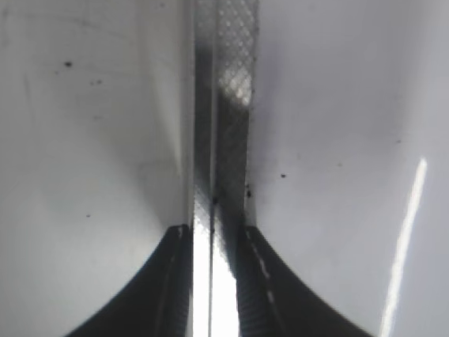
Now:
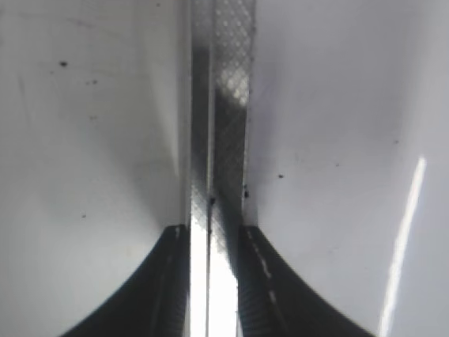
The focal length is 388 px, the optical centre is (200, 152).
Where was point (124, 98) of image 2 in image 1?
[127, 98]
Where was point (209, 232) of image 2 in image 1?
[211, 231]
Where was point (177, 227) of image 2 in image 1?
[180, 227]
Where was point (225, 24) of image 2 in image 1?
[228, 24]
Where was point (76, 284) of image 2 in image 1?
[78, 284]
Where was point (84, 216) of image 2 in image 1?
[87, 216]
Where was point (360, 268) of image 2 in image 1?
[361, 268]
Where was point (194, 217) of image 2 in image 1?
[197, 216]
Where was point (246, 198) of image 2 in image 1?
[248, 197]
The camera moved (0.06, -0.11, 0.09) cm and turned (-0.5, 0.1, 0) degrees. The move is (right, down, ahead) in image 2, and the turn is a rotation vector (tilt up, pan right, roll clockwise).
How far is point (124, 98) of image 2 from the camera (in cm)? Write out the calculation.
In image 1: (127, 98)
Lens distortion: small
With the camera's turn undone = (127, 98) rotated by (0.5, -0.1, 0) degrees = (126, 95)
Parallax in y = 95 - 98 = -3 px, too small to triangulate
Estimated depth ~ 11.4 cm
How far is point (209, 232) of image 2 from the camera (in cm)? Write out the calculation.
In image 1: (211, 231)
Lens distortion: small
With the camera's turn undone = (211, 231) rotated by (0.5, -0.1, 0) degrees = (210, 227)
Parallax in y = 227 - 232 = -5 px, too small to triangulate
Estimated depth ~ 12.3 cm
